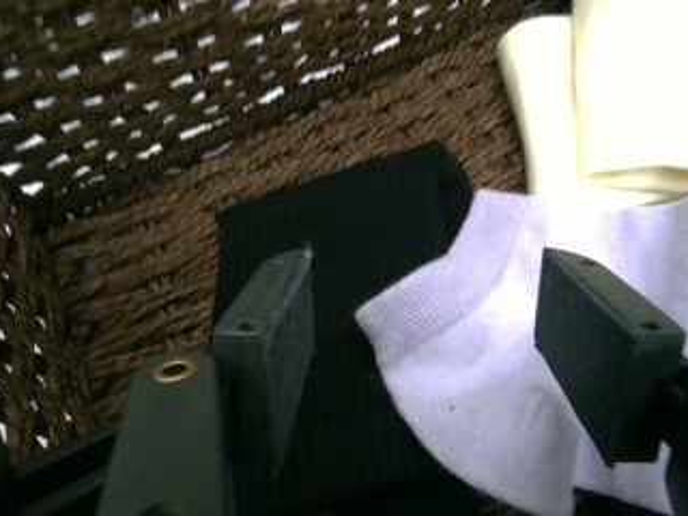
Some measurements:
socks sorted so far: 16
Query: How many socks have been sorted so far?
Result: 16 socks
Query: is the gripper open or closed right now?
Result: Open, jaws apart
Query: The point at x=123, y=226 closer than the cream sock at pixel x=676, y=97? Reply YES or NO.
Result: NO
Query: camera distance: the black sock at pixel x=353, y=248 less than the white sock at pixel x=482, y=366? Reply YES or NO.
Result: NO
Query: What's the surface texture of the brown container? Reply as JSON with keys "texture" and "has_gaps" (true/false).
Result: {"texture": "woven", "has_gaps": true}
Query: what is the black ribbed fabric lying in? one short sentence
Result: It's lying in a brown woven basket.
